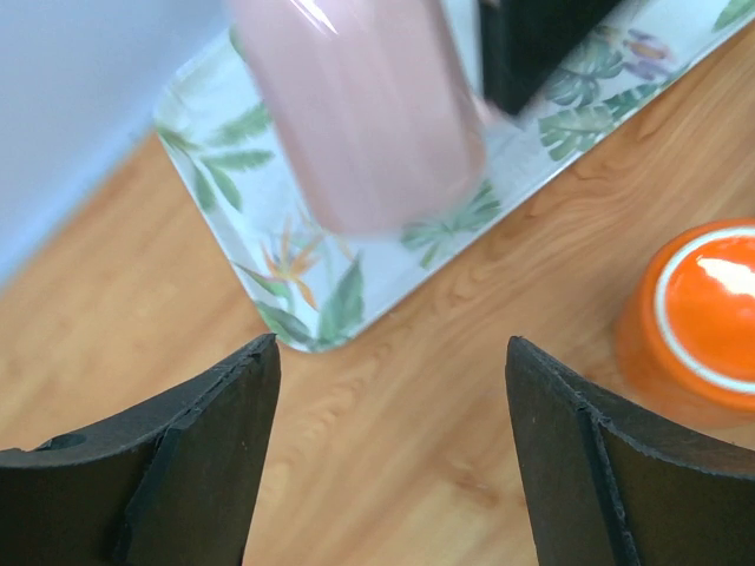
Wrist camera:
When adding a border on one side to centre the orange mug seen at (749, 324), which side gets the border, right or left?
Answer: Right.
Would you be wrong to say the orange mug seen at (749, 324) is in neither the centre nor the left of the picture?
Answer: No.
